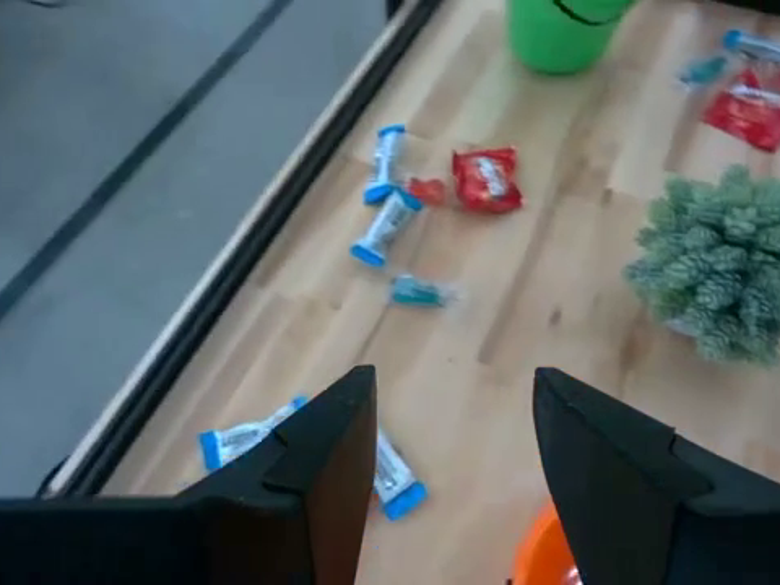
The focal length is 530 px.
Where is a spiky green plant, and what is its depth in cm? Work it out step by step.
Pixel: (741, 262)
Edges: (731, 360), (748, 172)
Span in pixels = √((748 − 731)² + (360 − 172)²) = 189 px
True span ≈ 13.6 cm
Distance = focal length × true span ÷ span in pixels = 530 × 13.6 ÷ 189 = 38.1 cm
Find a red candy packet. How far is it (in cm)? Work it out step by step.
Pixel: (481, 168)
Edges: (456, 185), (514, 178)
Span in pixels = √((514 − 456)² + (185 − 178)²) = 58 px
True span ≈ 5.8 cm
Distance = focal length × true span ÷ span in pixels = 530 × 5.8 ÷ 58 = 53.0 cm
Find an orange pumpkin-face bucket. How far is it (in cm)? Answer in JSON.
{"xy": [537, 559], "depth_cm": 27.3}
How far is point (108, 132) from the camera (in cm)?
177.4
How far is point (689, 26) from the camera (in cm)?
61.6
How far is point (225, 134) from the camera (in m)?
1.724
